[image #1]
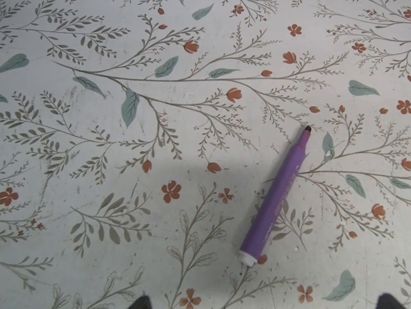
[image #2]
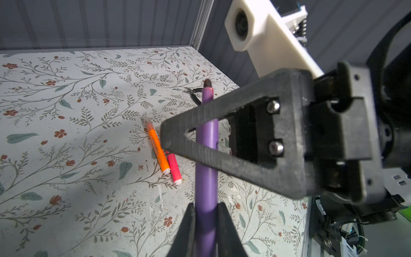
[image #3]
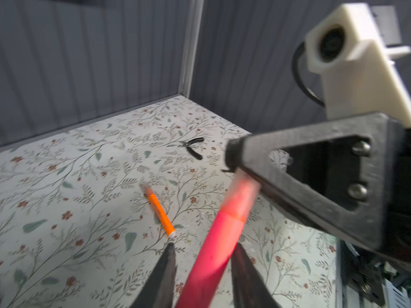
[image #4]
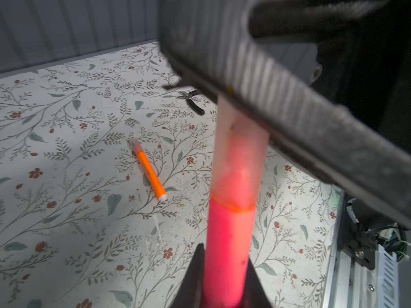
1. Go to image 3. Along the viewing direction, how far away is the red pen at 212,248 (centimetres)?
I'd say 8.3 cm.
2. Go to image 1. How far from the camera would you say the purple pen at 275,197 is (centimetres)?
I'd estimate 19.8 cm.
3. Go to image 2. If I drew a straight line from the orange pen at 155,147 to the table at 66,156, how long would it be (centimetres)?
About 14.0 cm, straight-line.
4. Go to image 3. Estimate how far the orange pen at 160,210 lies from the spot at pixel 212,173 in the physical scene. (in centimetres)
It's about 18.1 cm.
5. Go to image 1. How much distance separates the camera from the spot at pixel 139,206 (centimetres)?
It's about 22.7 cm away.
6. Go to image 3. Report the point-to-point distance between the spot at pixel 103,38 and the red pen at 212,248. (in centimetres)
Roughly 60.2 cm.
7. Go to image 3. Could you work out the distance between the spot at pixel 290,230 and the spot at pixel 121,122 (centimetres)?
~55.7 cm
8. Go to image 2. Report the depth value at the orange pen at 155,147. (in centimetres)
29.8 cm or so.
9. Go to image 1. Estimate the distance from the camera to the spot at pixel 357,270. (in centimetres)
I'd say 17.7 cm.
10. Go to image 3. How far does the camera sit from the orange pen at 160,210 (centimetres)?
The camera is 34.9 cm from the orange pen at 160,210.
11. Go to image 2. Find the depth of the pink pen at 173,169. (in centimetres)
Around 28.0 cm.
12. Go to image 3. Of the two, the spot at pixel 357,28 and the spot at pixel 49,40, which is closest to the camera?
It's the spot at pixel 357,28.
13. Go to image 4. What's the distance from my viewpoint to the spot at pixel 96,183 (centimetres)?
Somewhere near 30.0 cm.
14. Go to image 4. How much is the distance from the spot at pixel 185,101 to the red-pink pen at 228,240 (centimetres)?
Looks like 44.2 cm.
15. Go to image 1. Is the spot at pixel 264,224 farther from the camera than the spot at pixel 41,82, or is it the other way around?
The spot at pixel 41,82 is the farther one.
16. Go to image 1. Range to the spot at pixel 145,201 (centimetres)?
Roughly 22.8 cm.
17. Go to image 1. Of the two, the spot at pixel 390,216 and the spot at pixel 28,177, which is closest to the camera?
Looks like the spot at pixel 390,216.
